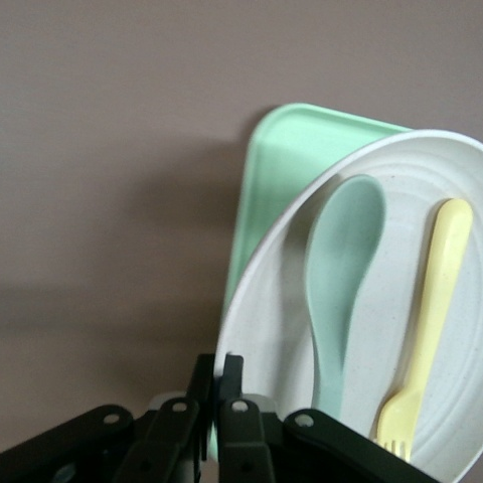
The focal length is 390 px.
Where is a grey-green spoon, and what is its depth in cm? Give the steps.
Position in the image: (346, 230)
Opposite edges: (315, 365), (359, 175)
Apparent span = √((359 − 315)² + (365 − 175)²) = 195 px
True span ≈ 7.5 cm
Depth = focal length × true span ÷ apparent span = 390 × 7.5 ÷ 195 = 15.0 cm
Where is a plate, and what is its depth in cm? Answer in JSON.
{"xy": [425, 166], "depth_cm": 16.1}
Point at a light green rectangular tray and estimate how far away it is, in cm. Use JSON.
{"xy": [299, 140], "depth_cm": 26.0}
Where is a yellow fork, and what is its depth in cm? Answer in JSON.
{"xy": [399, 412], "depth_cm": 18.5}
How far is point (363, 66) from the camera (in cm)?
27.2
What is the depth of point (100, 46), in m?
0.223
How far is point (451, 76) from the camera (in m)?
0.293
